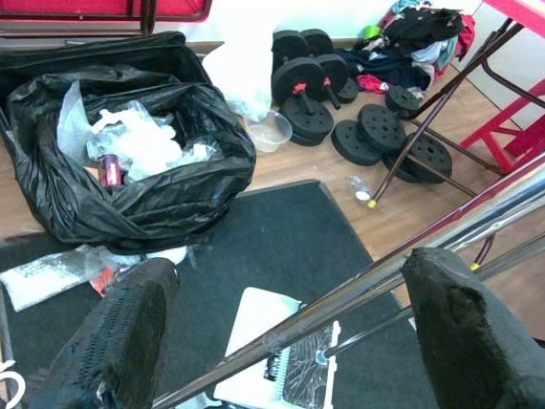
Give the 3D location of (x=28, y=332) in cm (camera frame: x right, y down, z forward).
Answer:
(-48.6, 25.4, 76.3)

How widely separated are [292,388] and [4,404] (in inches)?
21.03

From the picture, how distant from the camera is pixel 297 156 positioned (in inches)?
54.39

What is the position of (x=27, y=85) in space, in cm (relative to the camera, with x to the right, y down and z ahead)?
(-51.6, -25.1, 80.8)

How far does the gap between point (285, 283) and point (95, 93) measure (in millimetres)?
668

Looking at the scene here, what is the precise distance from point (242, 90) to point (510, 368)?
1332mm

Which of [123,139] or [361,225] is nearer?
[123,139]

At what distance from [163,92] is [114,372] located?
977 millimetres

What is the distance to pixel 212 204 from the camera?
0.957 meters

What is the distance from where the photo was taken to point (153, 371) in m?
0.081

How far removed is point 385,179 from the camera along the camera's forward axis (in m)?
1.352

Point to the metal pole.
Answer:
[361,293]

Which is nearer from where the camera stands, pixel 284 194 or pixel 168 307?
pixel 168 307

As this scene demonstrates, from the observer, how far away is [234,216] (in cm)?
111.6

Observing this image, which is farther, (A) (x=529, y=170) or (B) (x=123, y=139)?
(B) (x=123, y=139)

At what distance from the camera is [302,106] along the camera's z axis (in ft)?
4.690

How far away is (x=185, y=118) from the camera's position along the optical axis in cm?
103.2

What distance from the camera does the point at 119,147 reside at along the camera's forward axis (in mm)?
899
